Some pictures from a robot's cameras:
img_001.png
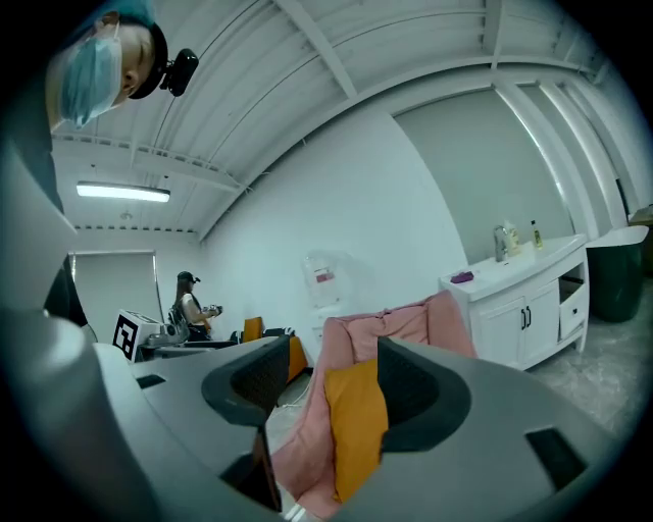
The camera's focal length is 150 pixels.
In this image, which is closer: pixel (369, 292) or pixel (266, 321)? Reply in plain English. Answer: The nearer to the camera, of pixel (369, 292) and pixel (266, 321), is pixel (369, 292).
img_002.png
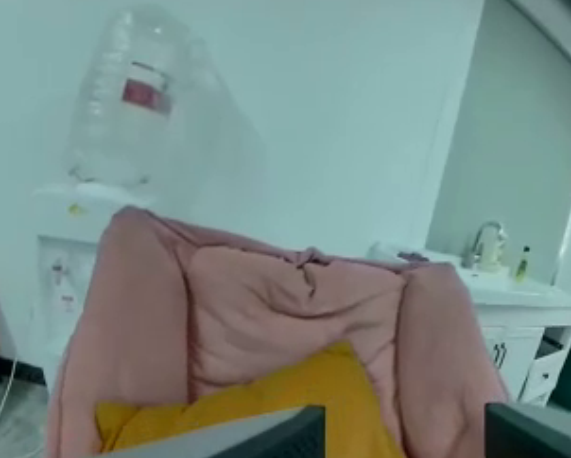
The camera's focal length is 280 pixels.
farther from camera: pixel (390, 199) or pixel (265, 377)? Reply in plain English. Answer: Checking pixel (390, 199) against pixel (265, 377), the farther from the camera turns out to be pixel (390, 199).
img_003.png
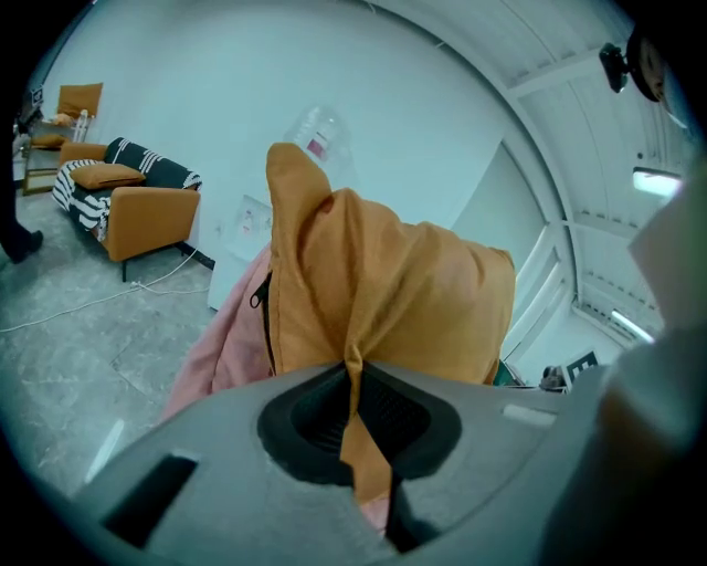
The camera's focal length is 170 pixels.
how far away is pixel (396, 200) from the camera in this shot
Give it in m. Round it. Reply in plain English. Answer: From the look of it, pixel (396, 200) is 1.1 meters from the camera.
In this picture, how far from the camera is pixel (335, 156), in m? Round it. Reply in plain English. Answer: From the viewpoint of this photo, pixel (335, 156) is 0.9 meters away.
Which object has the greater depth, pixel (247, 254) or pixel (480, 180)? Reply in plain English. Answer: In this photo, of pixel (247, 254) and pixel (480, 180), the more distant one is pixel (480, 180).
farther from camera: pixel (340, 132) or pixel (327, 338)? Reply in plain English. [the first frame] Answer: As for pixel (340, 132) and pixel (327, 338), the farther away is pixel (340, 132).
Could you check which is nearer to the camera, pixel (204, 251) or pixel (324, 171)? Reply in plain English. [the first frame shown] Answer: Measured from the camera, the closer of pixel (204, 251) and pixel (324, 171) is pixel (324, 171).
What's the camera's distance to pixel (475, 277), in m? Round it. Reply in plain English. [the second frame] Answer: The range from the camera to pixel (475, 277) is 1.1 meters.
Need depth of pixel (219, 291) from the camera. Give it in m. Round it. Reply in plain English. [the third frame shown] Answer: Pixel (219, 291) lies at roughly 0.9 meters from the camera.
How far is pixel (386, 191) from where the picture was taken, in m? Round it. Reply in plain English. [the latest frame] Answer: Measured from the camera, pixel (386, 191) is 1.1 meters away.
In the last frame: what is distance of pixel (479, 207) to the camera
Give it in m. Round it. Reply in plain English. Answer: Pixel (479, 207) is at a depth of 1.3 meters.
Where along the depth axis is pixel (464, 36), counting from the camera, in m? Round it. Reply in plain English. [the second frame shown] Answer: Looking through the camera, pixel (464, 36) is about 1.1 meters away.
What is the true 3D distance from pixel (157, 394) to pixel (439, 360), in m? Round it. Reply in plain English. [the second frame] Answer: Pixel (157, 394) and pixel (439, 360) sit about 0.4 meters from each other.
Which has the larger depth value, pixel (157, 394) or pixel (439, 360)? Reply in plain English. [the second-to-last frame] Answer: In terms of distance to the camera, between pixel (157, 394) and pixel (439, 360) the larger belongs to pixel (439, 360).
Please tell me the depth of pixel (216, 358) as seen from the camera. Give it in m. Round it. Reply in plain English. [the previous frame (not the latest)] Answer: The estimated depth of pixel (216, 358) from the camera is 0.4 meters.
